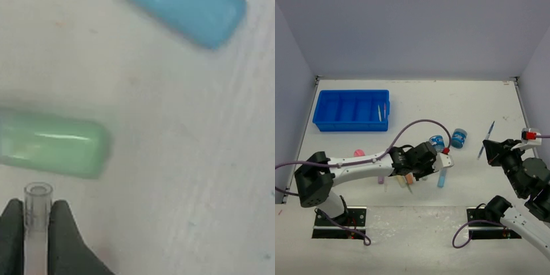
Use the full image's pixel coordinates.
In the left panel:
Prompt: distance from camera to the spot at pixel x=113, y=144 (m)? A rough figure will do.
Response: Maybe 0.23 m.

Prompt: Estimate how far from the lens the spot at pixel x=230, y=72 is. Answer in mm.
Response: Somewhere near 224 mm.

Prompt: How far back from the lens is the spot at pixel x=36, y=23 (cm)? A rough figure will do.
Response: I'd estimate 22 cm.

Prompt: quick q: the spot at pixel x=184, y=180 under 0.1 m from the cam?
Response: nope

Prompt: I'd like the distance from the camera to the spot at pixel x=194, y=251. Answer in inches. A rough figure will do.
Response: Around 9 in.

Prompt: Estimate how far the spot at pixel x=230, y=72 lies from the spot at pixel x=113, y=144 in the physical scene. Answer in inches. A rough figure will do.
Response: About 2 in apart.

